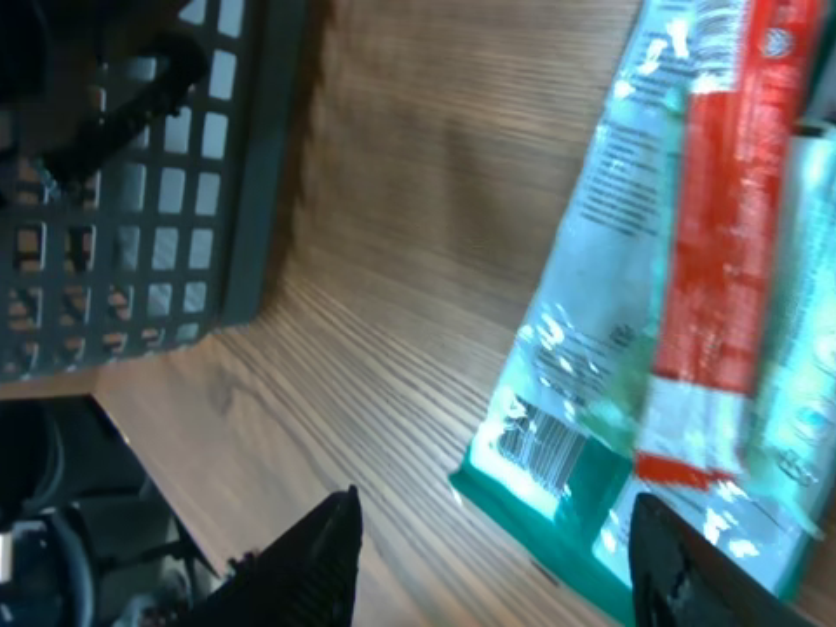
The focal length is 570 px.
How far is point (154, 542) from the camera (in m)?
2.222
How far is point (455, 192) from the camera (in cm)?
28.9
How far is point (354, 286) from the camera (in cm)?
34.6
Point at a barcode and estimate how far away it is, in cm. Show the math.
Position in the image: (540, 444)
Edges: (507, 428), (573, 467)
Apparent size = √((573 − 507)² + (467 − 428)²) = 77 px
Physical size ≈ 3.3 cm
Distance from the camera = focal length × physical size / apparent size = 570 × 3.3 / 77 = 24.4 cm
